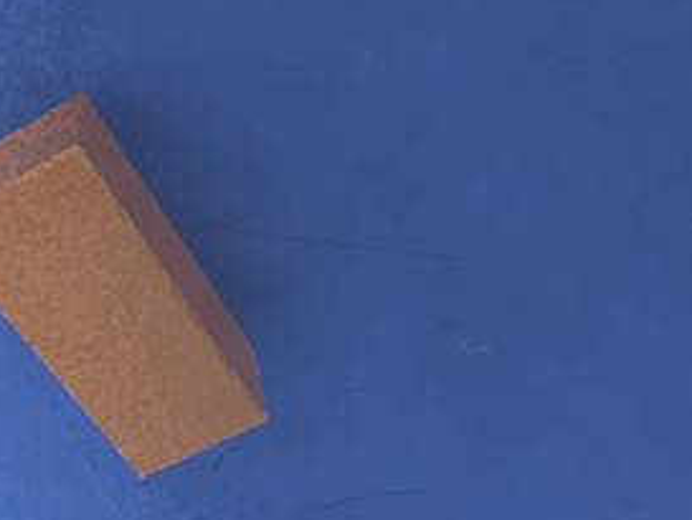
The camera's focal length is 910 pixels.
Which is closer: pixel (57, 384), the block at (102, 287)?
From the camera's viewpoint, the closer of pixel (57, 384) and the block at (102, 287) is the block at (102, 287).
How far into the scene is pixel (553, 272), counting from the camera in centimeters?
From the look of it, pixel (553, 272) is 16.8 cm from the camera.
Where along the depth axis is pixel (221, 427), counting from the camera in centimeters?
Pixel (221, 427) appears at a camera distance of 14.5 cm.
